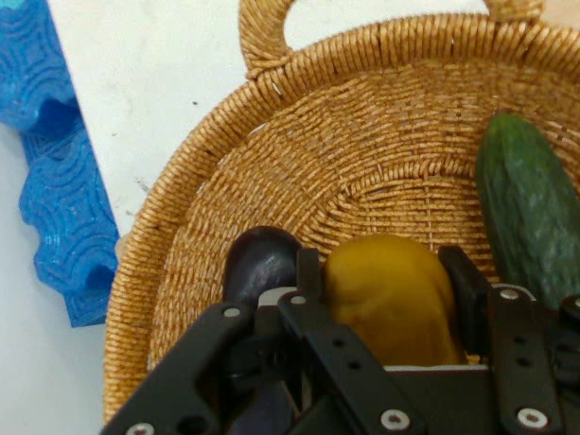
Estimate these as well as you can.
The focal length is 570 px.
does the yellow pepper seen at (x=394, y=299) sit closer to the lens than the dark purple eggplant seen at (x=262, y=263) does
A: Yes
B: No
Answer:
A
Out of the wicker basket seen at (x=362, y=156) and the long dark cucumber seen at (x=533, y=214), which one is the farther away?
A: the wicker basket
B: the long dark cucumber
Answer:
A
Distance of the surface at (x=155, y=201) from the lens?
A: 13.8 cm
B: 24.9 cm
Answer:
B
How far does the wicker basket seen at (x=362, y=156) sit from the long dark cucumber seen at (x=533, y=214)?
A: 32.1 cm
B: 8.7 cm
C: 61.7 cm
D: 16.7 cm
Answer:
B
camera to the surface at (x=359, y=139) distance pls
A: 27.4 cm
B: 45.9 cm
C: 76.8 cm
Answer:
A
